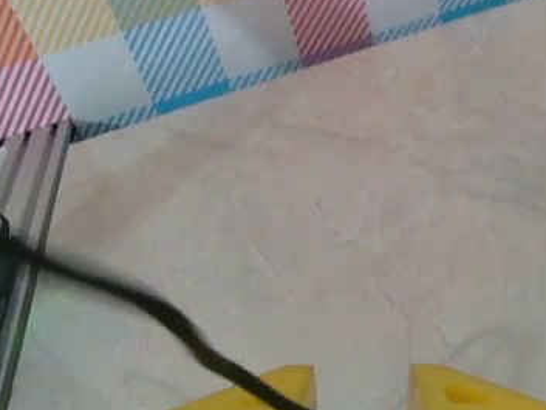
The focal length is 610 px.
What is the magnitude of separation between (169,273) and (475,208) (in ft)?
0.696

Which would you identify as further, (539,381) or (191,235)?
(191,235)

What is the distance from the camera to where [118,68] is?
2.199ft

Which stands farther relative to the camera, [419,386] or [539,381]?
[539,381]

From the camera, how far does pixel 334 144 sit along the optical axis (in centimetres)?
50.1

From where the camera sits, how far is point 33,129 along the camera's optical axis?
696 millimetres

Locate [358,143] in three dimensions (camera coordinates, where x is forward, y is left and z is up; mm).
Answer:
(493, -70, 51)

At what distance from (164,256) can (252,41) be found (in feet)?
1.039

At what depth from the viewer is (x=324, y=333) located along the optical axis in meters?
0.349

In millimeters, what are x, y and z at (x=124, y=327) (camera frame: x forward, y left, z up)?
(403, 92, -76)

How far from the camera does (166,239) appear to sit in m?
0.465

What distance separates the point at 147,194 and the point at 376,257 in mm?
223

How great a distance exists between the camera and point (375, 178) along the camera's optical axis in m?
0.448

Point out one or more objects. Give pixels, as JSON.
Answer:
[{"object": "black cable", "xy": [150, 310]}]

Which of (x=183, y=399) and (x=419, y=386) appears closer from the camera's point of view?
(x=419, y=386)

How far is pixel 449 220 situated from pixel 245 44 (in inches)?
14.65

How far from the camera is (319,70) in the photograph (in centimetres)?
62.0

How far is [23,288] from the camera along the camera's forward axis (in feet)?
1.525
